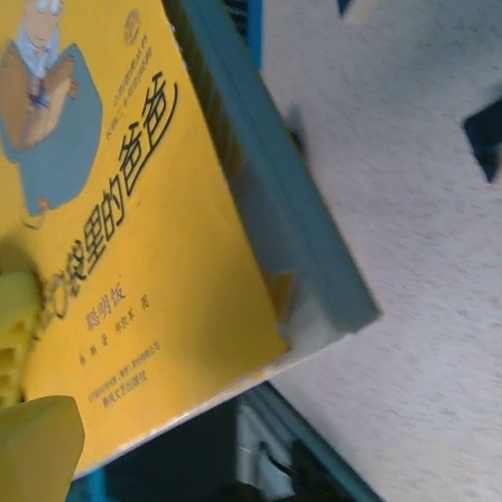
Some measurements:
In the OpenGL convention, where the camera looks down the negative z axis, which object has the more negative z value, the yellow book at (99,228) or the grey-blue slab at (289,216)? the yellow book
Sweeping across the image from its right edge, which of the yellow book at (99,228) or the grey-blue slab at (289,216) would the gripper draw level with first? the grey-blue slab
